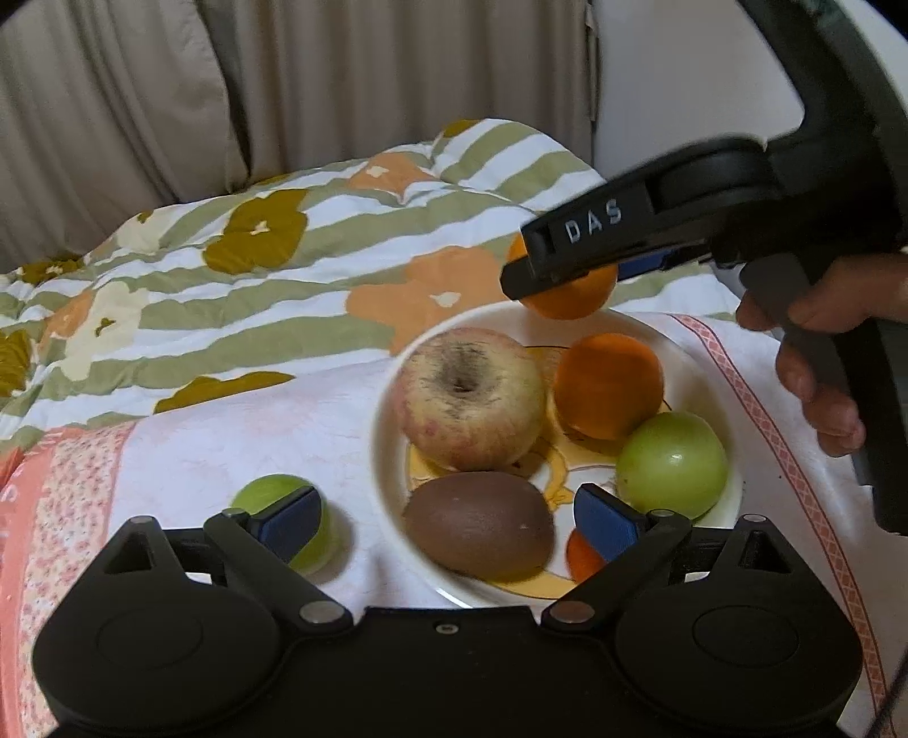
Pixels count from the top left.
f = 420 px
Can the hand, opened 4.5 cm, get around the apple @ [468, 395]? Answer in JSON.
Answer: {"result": false}
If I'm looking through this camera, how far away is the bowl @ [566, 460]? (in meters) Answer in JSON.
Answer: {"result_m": 0.223}
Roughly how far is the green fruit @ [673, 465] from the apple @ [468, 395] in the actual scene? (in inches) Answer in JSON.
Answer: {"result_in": 3.8}
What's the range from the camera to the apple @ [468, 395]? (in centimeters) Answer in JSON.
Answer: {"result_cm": 18.3}
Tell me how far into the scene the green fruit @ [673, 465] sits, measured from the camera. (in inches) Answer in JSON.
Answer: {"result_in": 6.5}
